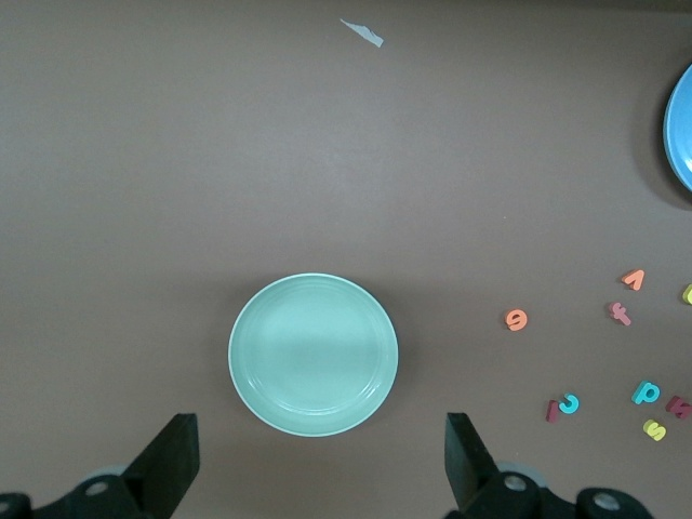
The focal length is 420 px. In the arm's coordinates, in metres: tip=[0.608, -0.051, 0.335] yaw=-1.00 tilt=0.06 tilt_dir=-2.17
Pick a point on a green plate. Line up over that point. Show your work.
Green plate: at (314, 351)
Spot straight below the gripper: (333, 278)
Gap right in the picture ≈ -0.027 m
Gap up in the picture ≈ -0.094 m
Picture right, in the arm's axes = (cos(yaw), sin(yaw)) = (cos(-1.00), sin(-1.00)) = (0.540, -0.841)
Picture up, in the arm's axes = (-sin(yaw), cos(yaw)) = (0.841, 0.540)
Move = gap right × picture right + gap up × picture up = -0.027 × (0.540, -0.841) + (-0.094) × (0.841, 0.540) = (-0.094, -0.028) m
New position = tip + move = (0.608, -0.051) + (-0.094, -0.028) = (0.514, -0.079) m
Length of the move = √((-0.094)² + (-0.028)²) = 0.098 m
Already lined up (within 0.02 m)? 0.098 ≥ 0.02, so no
